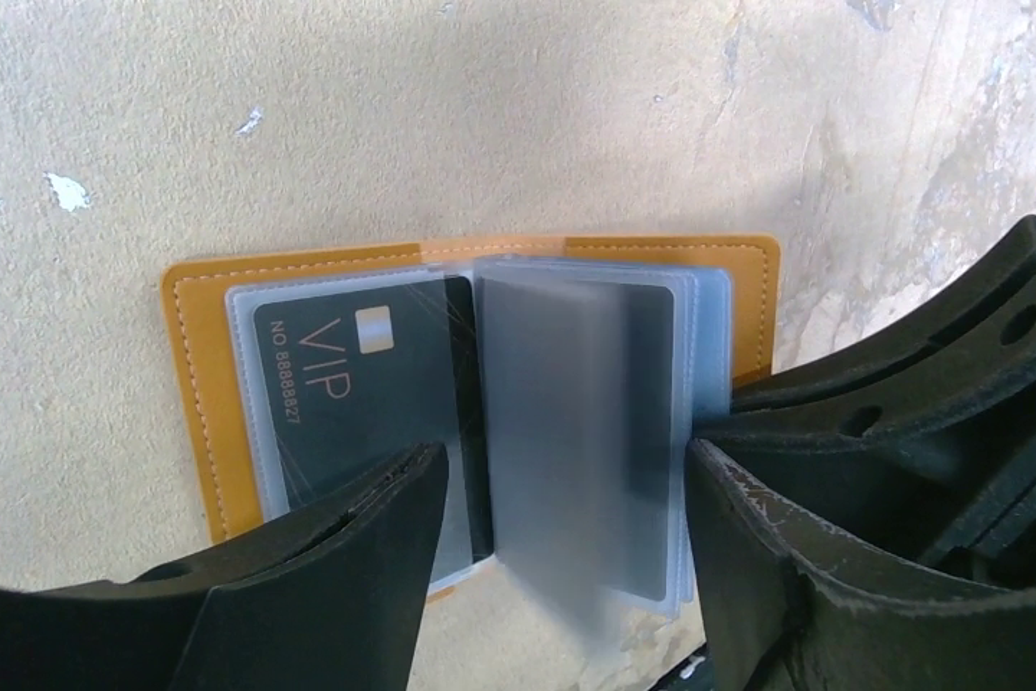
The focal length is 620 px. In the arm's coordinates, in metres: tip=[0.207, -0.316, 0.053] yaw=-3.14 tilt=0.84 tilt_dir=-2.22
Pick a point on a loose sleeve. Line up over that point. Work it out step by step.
Loose sleeve: pixel (580, 432)
Going straight down, the gripper lands at: (523, 433)
Error right in the picture: about 0.006 m
Error up in the picture: about 0.005 m
Picture right, in the arm's axes = (cos(yaw), sin(yaw)) = (cos(-3.14), sin(-3.14)) = (-1.000, -0.002)
Picture up, in the arm's axes = (-sin(yaw), cos(yaw)) = (0.002, -1.000)
Move = error right * picture right + error up * picture up = 0.006 * (-1.000, -0.002) + 0.005 * (0.002, -1.000) = (-0.006, -0.005) m
Target = tip + move = (0.207, -0.316) + (-0.006, -0.005) = (0.201, -0.321) m
Distance to move = sqrt((-0.006)^2 + (-0.005)^2) = 0.008 m
Lined up to begin with (within 0.02 m)? 0.008 < 0.02, so yes
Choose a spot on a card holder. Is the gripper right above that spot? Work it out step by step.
Card holder: pixel (206, 389)
Going straight down, the gripper lands at: (523, 433)
Error right in the picture: about -0.070 m
Error up in the picture: about 0.017 m
Picture right, in the arm's axes = (cos(yaw), sin(yaw)) = (cos(-3.14), sin(-3.14)) = (-1.000, -0.002)
Picture up, in the arm's axes = (-sin(yaw), cos(yaw)) = (0.002, -1.000)
Move = error right * picture right + error up * picture up = -0.070 * (-1.000, -0.002) + 0.017 * (0.002, -1.000) = (0.070, -0.017) m
Target = tip + move = (0.207, -0.316) + (0.070, -0.017) = (0.277, -0.333) m
Distance to move = sqrt(0.070^2 + (-0.017)^2) = 0.072 m
Lined up (within 0.02 m)? 0.072 >= 0.02, so no
